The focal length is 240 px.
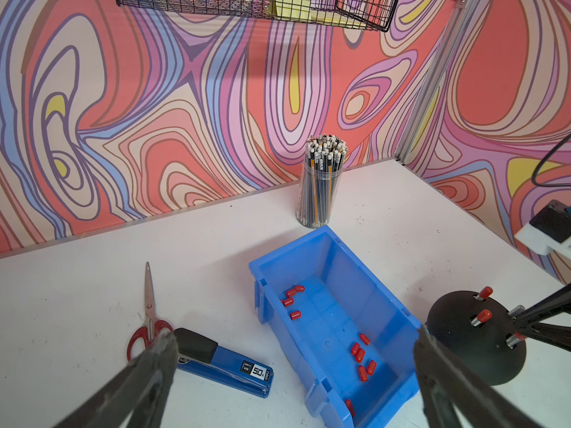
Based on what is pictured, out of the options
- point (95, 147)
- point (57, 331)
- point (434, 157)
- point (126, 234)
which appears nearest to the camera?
point (57, 331)

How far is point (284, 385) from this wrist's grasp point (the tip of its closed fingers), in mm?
311

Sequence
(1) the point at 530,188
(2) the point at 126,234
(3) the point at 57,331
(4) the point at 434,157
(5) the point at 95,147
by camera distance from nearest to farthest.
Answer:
(3) the point at 57,331
(5) the point at 95,147
(2) the point at 126,234
(1) the point at 530,188
(4) the point at 434,157

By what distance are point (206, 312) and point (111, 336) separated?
0.452 feet

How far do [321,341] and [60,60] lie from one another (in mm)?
572

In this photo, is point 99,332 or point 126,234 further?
point 126,234

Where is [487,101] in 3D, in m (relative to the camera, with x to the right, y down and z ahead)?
(0.531, -0.277, 0.605)

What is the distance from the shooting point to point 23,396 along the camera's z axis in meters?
0.322

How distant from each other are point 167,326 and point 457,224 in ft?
2.262

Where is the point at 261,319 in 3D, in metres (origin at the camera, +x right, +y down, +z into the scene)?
(-0.039, 0.161, 0.394)

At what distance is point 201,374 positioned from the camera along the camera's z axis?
33.9 cm

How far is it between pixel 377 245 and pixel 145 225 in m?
0.520

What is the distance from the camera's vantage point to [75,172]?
45.9 centimetres

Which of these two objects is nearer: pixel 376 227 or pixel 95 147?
pixel 95 147

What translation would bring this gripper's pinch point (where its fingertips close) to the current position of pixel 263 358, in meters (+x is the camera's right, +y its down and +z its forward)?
(-0.036, 0.158, 0.274)

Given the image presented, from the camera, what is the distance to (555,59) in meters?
0.484

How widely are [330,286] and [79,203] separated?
0.522m

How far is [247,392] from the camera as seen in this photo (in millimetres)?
335

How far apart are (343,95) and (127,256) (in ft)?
2.014

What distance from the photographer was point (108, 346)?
36.8 centimetres

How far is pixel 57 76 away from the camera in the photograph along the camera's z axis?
1.227 ft

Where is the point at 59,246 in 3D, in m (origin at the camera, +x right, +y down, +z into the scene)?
(-0.443, 0.060, 0.483)

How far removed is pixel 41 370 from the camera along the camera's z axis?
0.342 meters

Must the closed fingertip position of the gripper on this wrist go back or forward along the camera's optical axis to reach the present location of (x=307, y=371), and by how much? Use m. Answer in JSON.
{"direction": "forward", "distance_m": 0.208}

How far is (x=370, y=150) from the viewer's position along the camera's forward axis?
789mm

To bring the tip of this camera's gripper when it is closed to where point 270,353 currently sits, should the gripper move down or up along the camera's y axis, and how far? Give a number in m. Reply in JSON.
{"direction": "down", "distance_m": 0.154}
